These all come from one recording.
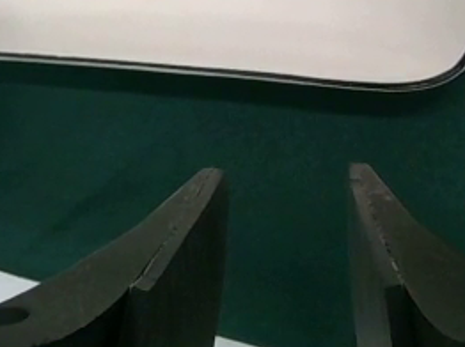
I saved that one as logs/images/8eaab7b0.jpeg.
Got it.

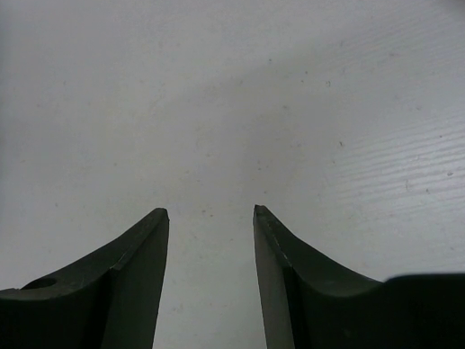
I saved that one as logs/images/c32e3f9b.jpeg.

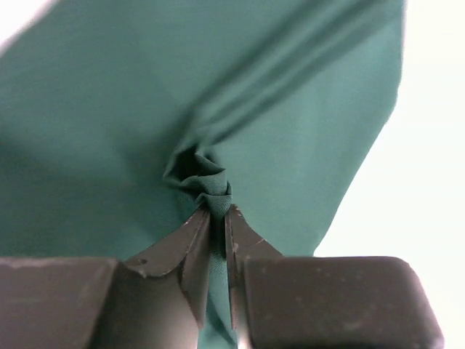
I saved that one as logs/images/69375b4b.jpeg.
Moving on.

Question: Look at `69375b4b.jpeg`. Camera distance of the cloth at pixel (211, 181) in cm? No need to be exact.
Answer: 14

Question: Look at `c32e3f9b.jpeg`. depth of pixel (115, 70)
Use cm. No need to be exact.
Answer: 34

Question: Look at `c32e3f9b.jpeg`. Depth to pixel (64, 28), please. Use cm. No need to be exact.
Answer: 39

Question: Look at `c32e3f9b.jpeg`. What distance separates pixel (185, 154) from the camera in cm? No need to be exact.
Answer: 28

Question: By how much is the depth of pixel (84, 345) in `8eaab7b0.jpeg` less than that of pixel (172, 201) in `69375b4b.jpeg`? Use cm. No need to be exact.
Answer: 11

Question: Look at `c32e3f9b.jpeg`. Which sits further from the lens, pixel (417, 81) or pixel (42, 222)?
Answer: pixel (42, 222)

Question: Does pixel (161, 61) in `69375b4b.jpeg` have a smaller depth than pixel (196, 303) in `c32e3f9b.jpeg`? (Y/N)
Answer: Y

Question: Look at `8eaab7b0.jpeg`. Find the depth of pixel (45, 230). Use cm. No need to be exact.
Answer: 30

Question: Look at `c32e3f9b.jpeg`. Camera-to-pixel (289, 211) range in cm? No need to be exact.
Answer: 24

